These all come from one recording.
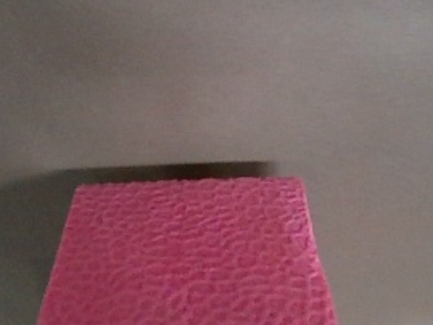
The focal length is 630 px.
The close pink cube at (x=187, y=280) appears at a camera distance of twelve centimetres.
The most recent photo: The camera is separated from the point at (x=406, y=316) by twenty-two centimetres.
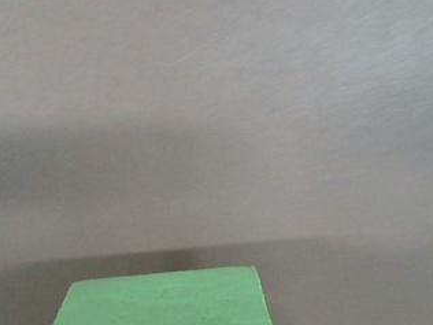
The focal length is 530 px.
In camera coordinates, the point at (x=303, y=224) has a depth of twenty-two centimetres.
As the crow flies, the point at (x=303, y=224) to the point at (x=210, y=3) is ten centimetres.
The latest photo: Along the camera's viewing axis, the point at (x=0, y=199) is twenty-one centimetres out.
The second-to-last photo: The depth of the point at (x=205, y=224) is fourteen centimetres.
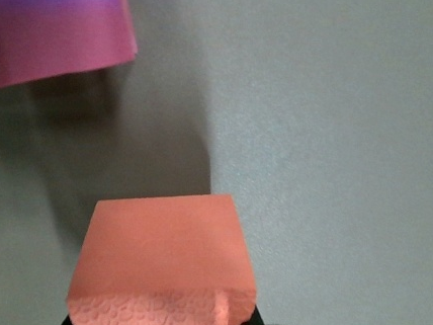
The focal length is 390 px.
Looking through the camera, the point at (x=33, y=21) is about eleven centimetres away.
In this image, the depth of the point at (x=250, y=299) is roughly twelve centimetres.
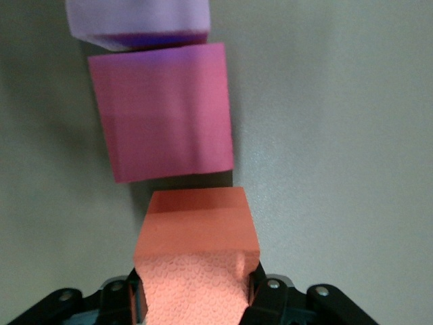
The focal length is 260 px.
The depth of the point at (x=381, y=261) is twenty-three centimetres.
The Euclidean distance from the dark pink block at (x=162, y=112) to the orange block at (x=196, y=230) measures six centimetres.
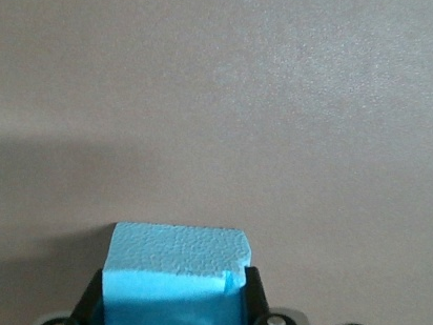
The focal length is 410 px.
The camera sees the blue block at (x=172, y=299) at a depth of fourteen centimetres.
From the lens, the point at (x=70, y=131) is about eighteen centimetres away.
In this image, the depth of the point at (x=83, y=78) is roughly eighteen centimetres.
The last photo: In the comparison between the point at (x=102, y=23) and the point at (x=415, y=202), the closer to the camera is the point at (x=102, y=23).
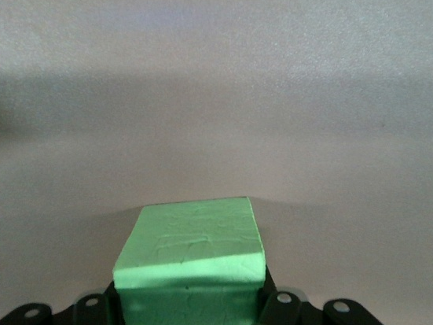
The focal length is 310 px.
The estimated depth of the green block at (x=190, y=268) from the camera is twelve centimetres.
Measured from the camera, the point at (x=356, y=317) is ten centimetres away.
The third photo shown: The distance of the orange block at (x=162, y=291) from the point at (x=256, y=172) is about ten centimetres.
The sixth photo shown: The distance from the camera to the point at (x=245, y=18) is fifteen centimetres.
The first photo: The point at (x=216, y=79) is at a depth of seventeen centimetres.
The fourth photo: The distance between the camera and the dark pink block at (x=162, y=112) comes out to twelve centimetres.
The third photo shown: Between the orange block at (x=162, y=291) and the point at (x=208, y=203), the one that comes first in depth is the orange block at (x=162, y=291).
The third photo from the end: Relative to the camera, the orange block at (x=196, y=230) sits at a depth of thirteen centimetres.
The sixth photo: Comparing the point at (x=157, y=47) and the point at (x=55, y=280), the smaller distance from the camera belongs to the point at (x=157, y=47).
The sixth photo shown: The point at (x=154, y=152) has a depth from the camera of sixteen centimetres.
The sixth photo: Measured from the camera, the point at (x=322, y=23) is fifteen centimetres away.
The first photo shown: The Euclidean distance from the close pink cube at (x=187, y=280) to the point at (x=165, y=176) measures six centimetres.
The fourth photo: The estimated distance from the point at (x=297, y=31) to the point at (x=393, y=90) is eight centimetres.
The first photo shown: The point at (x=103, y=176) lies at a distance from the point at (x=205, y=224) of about five centimetres.
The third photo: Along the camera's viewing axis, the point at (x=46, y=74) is eleven centimetres out.
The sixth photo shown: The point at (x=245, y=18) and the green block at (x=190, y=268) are twelve centimetres apart.
